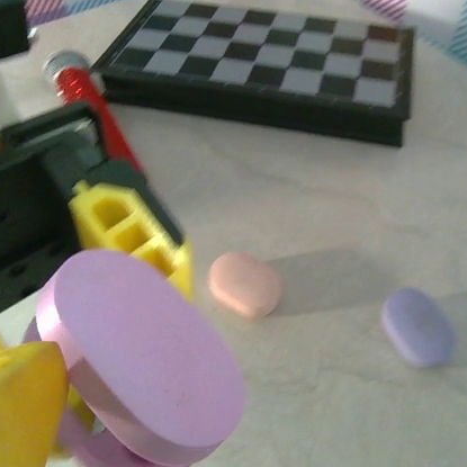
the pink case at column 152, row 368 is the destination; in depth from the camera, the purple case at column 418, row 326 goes closer
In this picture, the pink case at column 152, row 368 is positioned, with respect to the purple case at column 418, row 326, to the left.
